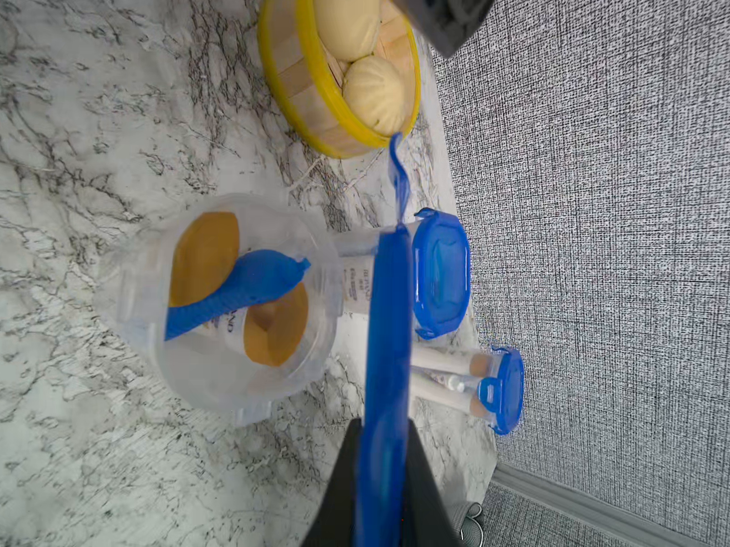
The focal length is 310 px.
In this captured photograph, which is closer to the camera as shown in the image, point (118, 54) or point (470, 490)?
point (118, 54)

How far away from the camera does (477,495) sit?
0.640 meters

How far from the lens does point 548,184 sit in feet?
1.602

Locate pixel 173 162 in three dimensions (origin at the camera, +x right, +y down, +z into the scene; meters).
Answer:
(-0.135, -0.074, 0.224)

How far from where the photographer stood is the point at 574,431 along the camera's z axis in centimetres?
56.8

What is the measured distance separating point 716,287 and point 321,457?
549mm

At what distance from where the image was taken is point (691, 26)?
34.9 cm

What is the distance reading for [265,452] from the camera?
27.9 cm

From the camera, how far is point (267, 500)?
0.921ft

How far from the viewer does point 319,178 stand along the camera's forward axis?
1.056 ft

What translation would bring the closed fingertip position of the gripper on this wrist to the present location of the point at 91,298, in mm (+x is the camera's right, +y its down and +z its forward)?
(-170, -34, 97)

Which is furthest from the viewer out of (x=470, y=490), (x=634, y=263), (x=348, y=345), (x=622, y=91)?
(x=470, y=490)

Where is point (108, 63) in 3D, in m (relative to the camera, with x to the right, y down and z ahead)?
(-0.160, -0.122, 0.197)

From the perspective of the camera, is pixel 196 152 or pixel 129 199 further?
pixel 196 152

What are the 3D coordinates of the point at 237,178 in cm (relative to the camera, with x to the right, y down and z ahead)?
(-10.4, -7.4, 25.9)

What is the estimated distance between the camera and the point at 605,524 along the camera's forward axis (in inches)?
23.00

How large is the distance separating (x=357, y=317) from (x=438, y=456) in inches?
12.25

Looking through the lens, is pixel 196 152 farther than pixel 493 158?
No

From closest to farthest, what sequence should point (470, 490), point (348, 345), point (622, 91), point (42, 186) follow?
point (42, 186)
point (348, 345)
point (622, 91)
point (470, 490)

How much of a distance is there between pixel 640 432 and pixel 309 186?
0.649m

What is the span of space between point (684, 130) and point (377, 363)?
55.8 centimetres

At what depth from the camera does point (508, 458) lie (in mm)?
674

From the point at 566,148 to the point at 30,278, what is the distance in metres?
0.606

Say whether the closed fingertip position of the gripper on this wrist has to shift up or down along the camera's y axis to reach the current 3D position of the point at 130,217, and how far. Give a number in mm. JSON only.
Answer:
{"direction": "up", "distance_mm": 82}

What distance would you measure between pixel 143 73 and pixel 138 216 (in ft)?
0.295

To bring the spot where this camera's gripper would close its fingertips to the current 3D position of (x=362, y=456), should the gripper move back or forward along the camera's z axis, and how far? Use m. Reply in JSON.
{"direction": "back", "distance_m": 0.023}

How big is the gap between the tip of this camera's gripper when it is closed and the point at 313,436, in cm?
25.4
